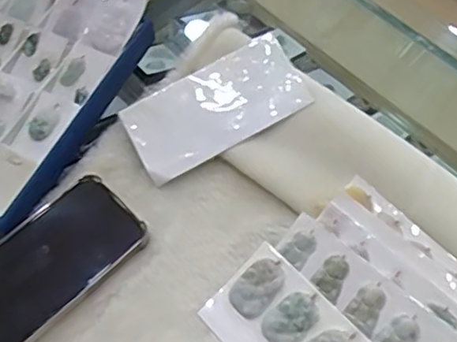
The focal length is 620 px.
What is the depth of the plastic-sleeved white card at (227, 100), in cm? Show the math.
Edge pixels: (135, 151), (293, 66)
Real span ≈ 16.0 cm
Apparent span = √((293 − 135)² + (151 − 66)²) = 179 px
Depth = focal length × real span / apparent span = 620 × 16.0 / 179 = 55.4 cm
